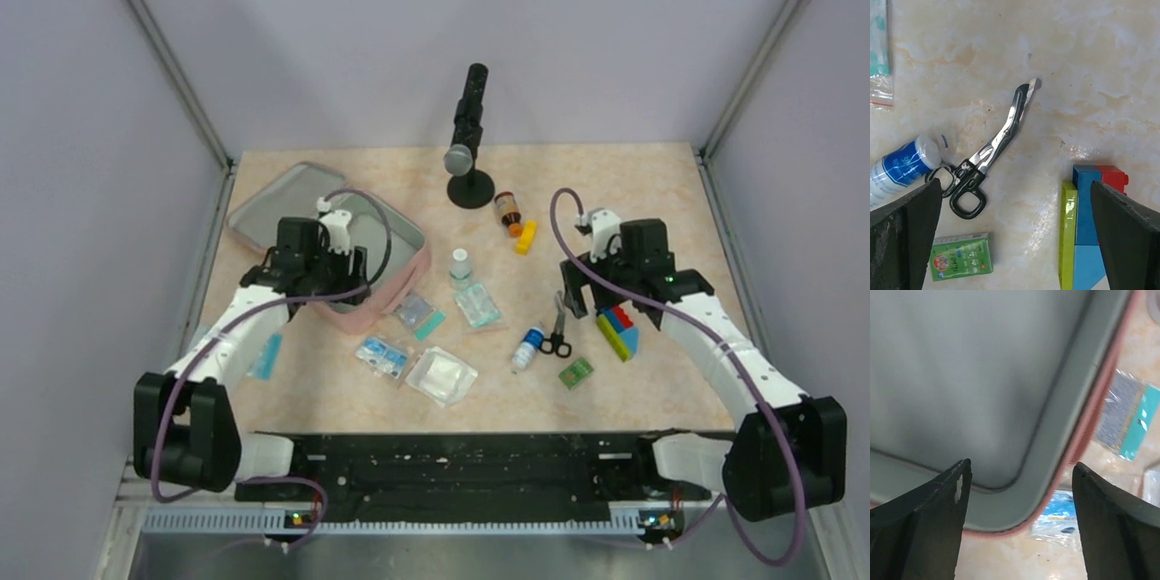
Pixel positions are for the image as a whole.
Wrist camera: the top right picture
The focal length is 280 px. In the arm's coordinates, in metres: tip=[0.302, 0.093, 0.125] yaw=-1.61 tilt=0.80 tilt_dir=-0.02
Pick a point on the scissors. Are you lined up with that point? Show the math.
Scissors: pixel (987, 156)
Spot straight below the gripper: (1020, 161)
Gap right in the picture ≈ -0.030 m
Gap up in the picture ≈ 0.006 m
Picture right, in the arm's axes = (cos(yaw), sin(yaw)) = (cos(-1.61), sin(-1.61)) = (-0.039, -0.999)
Picture up, in the arm's axes = (-sin(yaw), cos(yaw)) = (0.999, -0.039)
Move = gap right * picture right + gap up * picture up = -0.030 * (-0.039, -0.999) + 0.006 * (0.999, -0.039) = (0.007, 0.030) m
New position = tip + move = (0.302, 0.093) + (0.007, 0.030) = (0.309, 0.123) m
Distance to move = sqrt(0.007^2 + 0.030^2) = 0.031 m
Lined up (within 0.02 m)? 0.031 >= 0.02, so no
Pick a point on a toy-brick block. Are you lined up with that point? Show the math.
Toy-brick block: pixel (1084, 227)
Spot straight below the gripper: (1020, 161)
Gap right in the picture ≈ 0.055 m
Gap up in the picture ≈ -0.052 m
Picture right, in the arm's axes = (cos(yaw), sin(yaw)) = (cos(-1.61), sin(-1.61)) = (-0.039, -0.999)
Picture up, in the arm's axes = (-sin(yaw), cos(yaw)) = (0.999, -0.039)
Move = gap right * picture right + gap up * picture up = 0.055 * (-0.039, -0.999) + (-0.052) * (0.999, -0.039) = (-0.054, -0.053) m
New position = tip + move = (0.302, 0.093) + (-0.054, -0.053) = (0.248, 0.040) m
Distance to move = sqrt((-0.054)^2 + (-0.053)^2) = 0.076 m
Lined up (within 0.02 m)? 0.076 >= 0.02, so no
